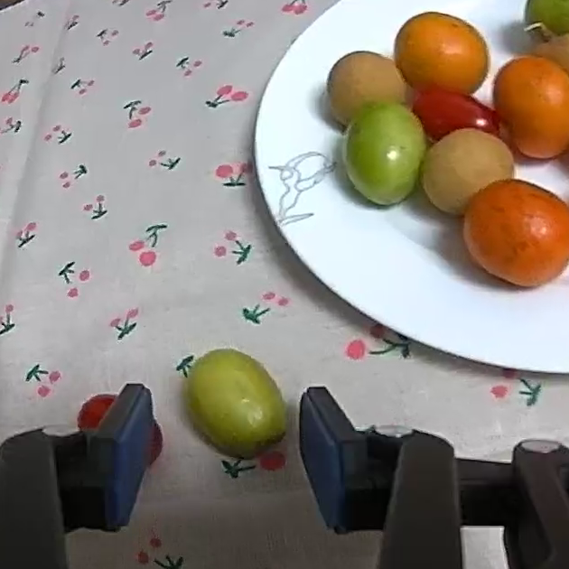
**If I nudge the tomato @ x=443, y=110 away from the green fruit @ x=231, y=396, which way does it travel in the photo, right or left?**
Right

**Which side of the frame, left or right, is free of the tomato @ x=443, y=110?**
Left

